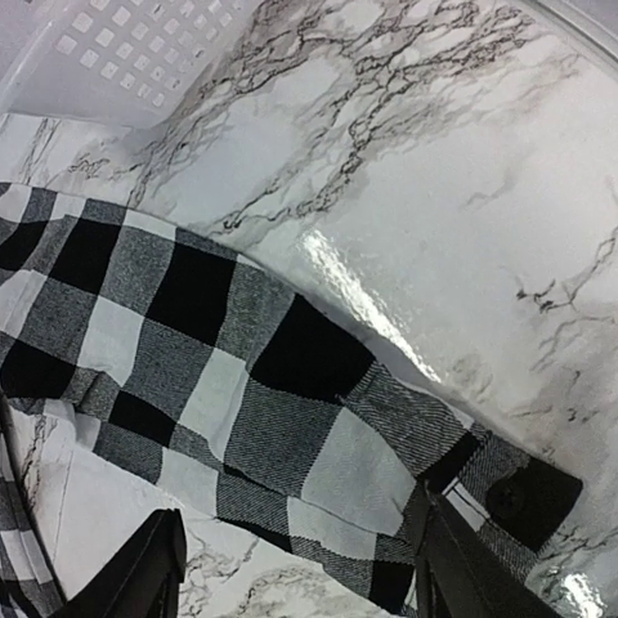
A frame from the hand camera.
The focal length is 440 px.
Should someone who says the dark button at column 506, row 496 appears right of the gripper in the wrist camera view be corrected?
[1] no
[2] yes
1
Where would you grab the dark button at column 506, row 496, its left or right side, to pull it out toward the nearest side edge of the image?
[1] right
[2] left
1
